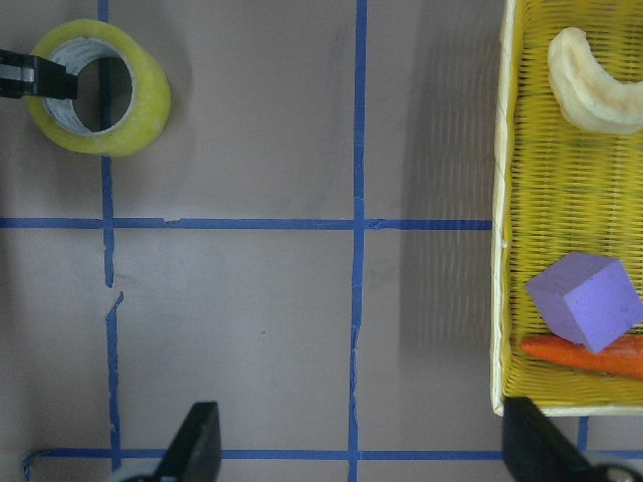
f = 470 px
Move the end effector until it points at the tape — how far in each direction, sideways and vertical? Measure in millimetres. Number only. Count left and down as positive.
[223, -203]

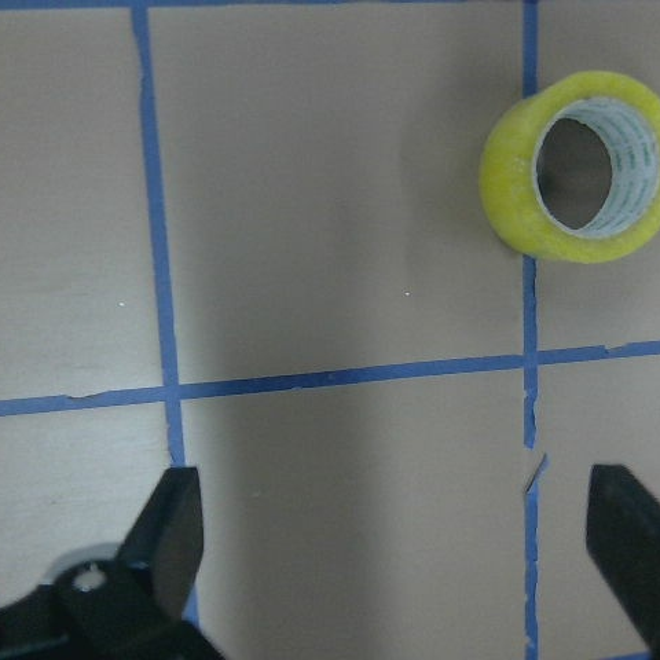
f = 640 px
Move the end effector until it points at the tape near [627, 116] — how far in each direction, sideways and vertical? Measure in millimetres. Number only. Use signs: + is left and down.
[-148, -115]

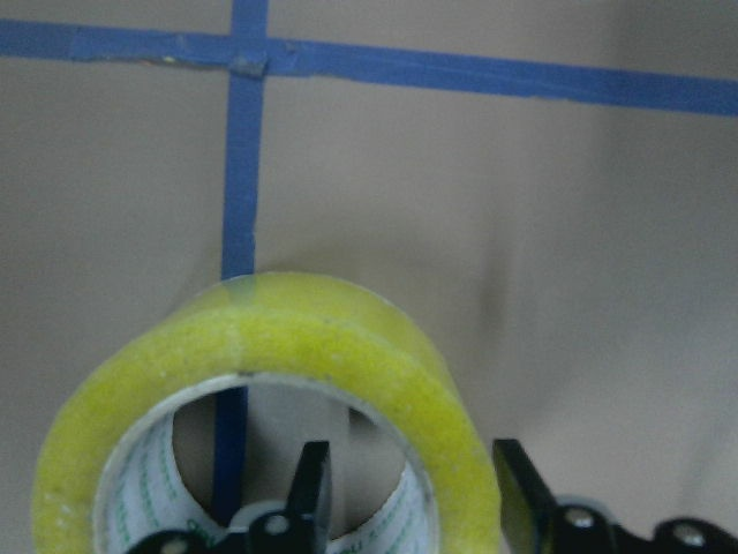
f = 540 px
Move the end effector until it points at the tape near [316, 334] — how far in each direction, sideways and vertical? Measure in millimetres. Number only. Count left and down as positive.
[23, -50]

